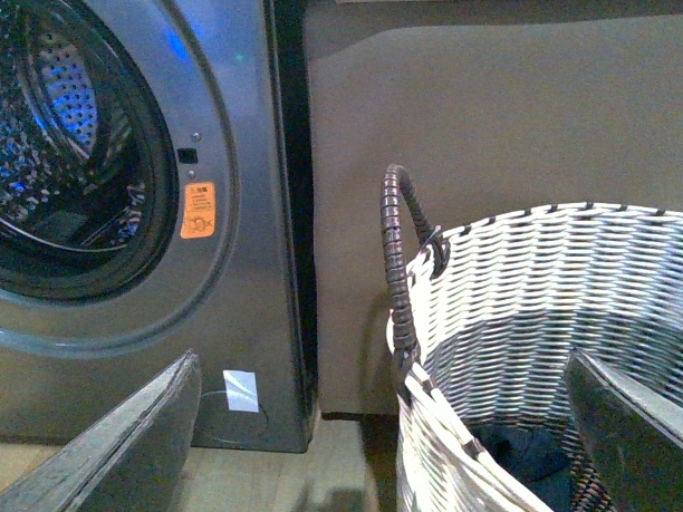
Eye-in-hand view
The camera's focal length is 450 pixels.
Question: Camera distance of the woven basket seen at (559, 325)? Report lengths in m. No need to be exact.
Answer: 0.49 m

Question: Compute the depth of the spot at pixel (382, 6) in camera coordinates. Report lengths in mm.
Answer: 369 mm

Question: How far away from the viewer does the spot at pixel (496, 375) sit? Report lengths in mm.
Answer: 504 mm

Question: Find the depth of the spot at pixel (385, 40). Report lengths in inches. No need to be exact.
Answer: 15 in

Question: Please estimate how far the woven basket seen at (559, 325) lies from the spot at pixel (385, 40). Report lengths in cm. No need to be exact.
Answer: 35 cm

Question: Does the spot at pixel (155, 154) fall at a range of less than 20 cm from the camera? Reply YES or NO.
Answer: NO

